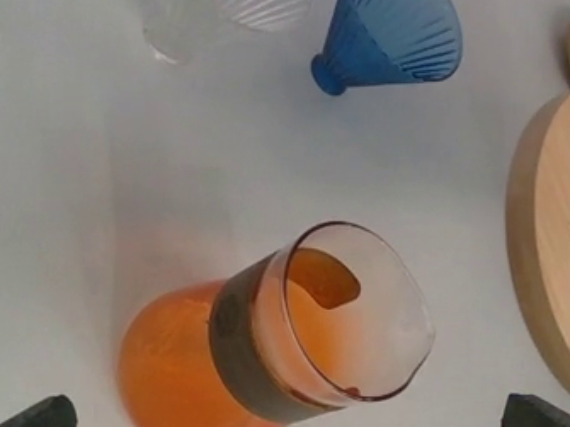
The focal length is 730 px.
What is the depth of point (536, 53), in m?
0.683
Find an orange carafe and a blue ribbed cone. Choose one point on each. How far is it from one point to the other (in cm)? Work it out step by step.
Orange carafe: pixel (291, 341), depth ≈ 26.1 cm
Blue ribbed cone: pixel (376, 12), depth ≈ 46.0 cm
Difference across the image ≈ 20.9 cm
Depth difference = 46.0 − 26.1 = 19.9 cm
Total distance = √(difference across the image² + depth difference²) = √(20.9² + 19.9²) = 28.9 cm
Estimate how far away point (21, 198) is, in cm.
34.5
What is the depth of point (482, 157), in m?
0.585
